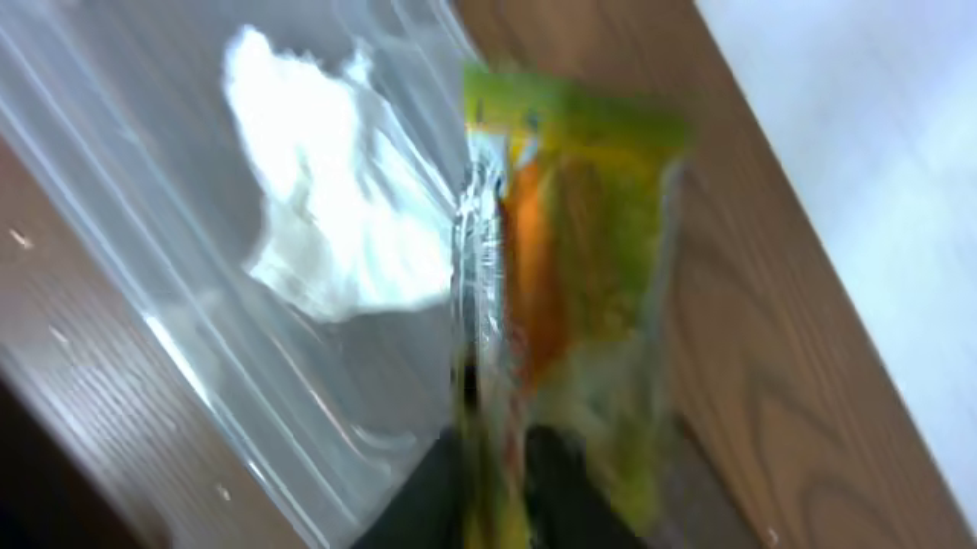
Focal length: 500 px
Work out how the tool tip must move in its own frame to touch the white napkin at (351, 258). Left by 6.7 centimeters, down by 2.5 centimeters and forward by 14.6 centimeters
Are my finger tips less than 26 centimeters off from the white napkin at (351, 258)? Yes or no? Yes
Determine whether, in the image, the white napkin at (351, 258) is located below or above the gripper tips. Above
